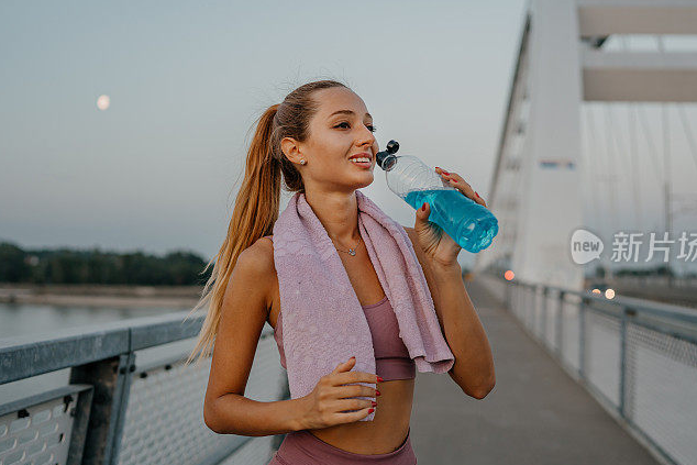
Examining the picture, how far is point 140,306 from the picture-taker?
34.9ft

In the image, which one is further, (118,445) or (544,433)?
(544,433)

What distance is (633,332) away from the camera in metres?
4.41

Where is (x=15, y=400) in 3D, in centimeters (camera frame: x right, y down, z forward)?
(-74, 38, 133)

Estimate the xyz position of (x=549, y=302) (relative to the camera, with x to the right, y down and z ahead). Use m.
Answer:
(2.86, 1.00, 8.23)

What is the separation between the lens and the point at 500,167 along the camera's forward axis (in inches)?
2103

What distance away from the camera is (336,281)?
120cm

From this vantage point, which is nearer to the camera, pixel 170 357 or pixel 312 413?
pixel 312 413

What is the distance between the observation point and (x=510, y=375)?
628 centimetres

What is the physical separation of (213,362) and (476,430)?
11.7 ft

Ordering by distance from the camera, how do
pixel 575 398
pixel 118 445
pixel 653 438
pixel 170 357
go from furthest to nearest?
pixel 575 398, pixel 653 438, pixel 170 357, pixel 118 445

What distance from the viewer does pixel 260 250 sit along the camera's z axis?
49.5 inches

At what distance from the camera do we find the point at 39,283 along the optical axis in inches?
325

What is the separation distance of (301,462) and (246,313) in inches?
12.5

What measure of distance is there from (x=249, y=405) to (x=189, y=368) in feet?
3.74

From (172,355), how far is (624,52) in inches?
711

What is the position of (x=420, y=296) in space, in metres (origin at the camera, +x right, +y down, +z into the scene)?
(0.16, 0.14, 1.28)

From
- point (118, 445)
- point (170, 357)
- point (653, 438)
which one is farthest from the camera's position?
point (653, 438)

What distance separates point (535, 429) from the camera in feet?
14.1

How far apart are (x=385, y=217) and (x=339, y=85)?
319 mm

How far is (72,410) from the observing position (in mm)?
1593

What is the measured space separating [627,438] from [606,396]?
1076 mm

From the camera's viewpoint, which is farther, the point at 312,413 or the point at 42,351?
the point at 42,351
